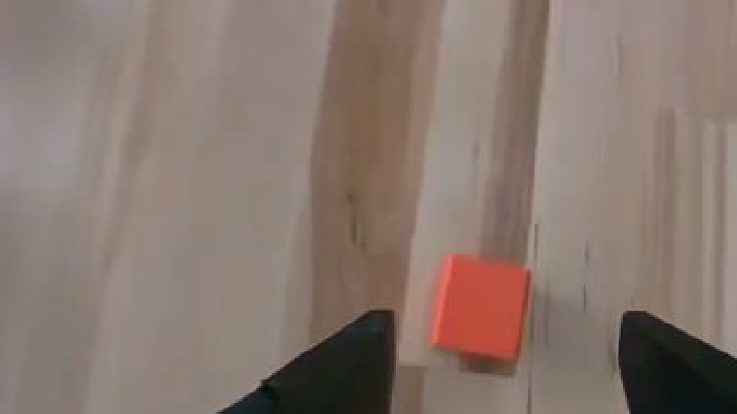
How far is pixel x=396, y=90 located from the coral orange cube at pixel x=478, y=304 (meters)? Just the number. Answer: 0.097
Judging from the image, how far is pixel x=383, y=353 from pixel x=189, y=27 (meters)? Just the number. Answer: 0.208
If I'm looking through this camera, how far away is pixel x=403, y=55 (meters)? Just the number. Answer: 0.251
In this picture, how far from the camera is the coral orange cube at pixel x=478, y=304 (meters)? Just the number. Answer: 0.197
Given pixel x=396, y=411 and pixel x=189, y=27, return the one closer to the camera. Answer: pixel x=396, y=411
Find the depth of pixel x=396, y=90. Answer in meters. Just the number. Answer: 0.247
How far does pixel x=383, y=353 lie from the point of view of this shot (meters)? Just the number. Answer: 0.089
